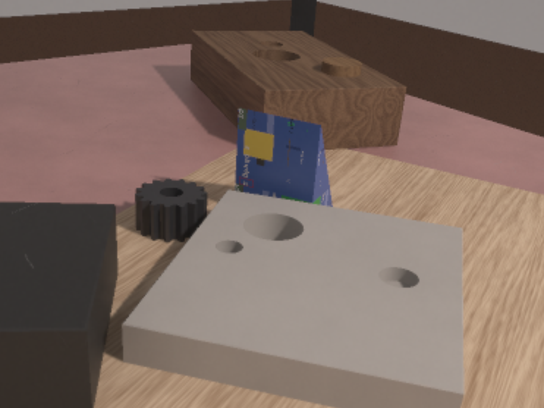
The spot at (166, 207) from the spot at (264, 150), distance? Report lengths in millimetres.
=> roughly 63 mm
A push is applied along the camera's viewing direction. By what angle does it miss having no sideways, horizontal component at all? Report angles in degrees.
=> roughly 66 deg
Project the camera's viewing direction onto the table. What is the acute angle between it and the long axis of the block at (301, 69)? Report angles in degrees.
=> roughly 22 deg
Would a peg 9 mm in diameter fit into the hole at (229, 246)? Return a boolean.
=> true
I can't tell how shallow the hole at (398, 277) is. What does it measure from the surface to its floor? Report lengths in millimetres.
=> roughly 7 mm
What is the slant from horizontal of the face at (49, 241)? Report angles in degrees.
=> roughly 0 deg
